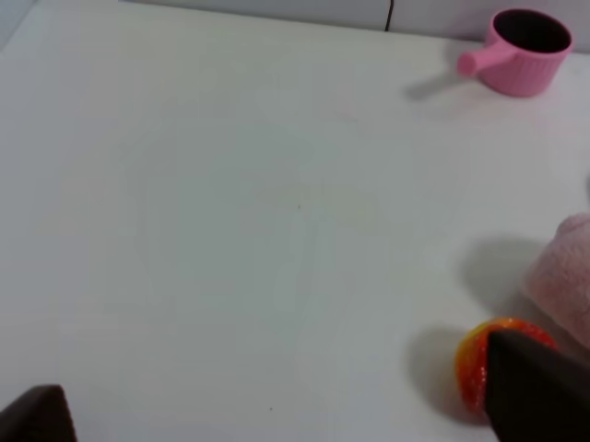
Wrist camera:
The spot at pixel [261, 58] is it farther from camera than the glittery ball at [472, 364]? Return a boolean.
true
The spot at pixel [374, 419] is it farther from camera than the spot at pixel [282, 63]? Return a boolean.
false
The spot at pixel [400, 104] is it farther from camera than the spot at pixel [328, 290]? Return a boolean.
true
From this vantage point, how far off is the spot at pixel [271, 40]? Tell me briefly.
About 67 centimeters from the camera.
Quick one: depth of the spot at pixel [529, 80]? Answer in a sentence.
It's 60 centimeters away.
In three-dimensional space, how far apart are the glittery ball at [472, 364] and the spot at pixel [374, 419]? Tell me briefly.
Around 8 centimeters, point to point.
